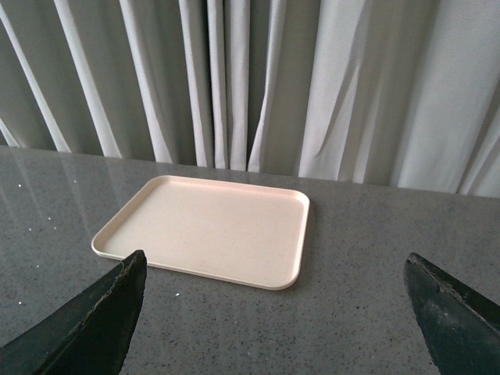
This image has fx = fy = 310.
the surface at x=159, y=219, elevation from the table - 0 millimeters
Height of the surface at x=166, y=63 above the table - 210 millimeters
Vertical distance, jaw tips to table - 241 millimeters
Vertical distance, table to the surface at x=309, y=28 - 272 millimeters
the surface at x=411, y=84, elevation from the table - 190 millimeters
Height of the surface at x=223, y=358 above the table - 0 millimeters
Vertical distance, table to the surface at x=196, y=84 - 180 millimeters
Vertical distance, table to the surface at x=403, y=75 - 206 millimeters
